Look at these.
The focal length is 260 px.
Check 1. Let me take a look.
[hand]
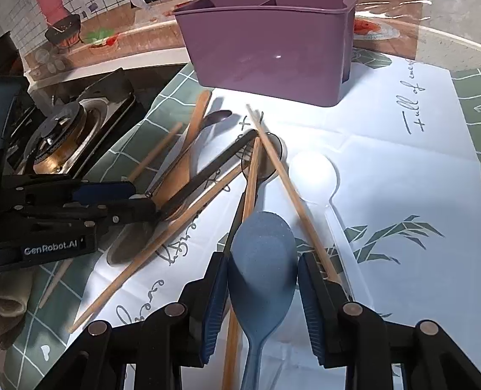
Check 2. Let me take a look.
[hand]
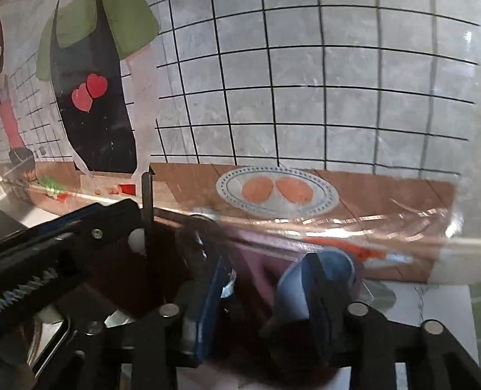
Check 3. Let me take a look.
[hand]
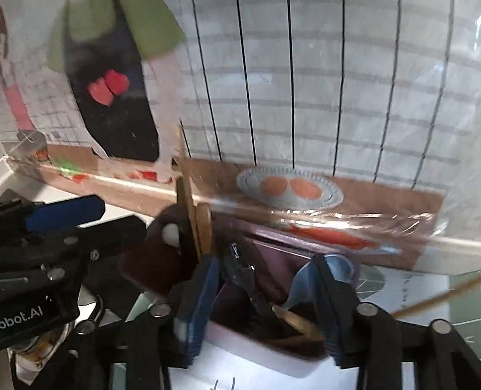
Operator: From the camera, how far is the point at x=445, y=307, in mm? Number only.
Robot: 214
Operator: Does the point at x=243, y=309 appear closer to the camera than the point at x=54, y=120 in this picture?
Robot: yes
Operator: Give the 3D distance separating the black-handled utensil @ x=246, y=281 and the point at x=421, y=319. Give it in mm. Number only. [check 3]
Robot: 207
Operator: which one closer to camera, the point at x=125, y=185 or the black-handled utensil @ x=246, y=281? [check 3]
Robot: black-handled utensil @ x=246, y=281
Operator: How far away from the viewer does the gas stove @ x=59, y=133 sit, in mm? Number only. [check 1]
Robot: 289
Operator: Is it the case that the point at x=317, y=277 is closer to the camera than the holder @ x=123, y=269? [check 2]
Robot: yes
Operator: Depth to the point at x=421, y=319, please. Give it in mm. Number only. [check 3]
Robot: 215
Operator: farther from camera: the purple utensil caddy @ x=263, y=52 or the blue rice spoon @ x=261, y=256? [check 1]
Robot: purple utensil caddy
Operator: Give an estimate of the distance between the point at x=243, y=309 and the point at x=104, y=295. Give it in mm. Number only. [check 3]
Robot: 208
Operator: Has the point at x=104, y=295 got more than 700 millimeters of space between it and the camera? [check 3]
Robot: no
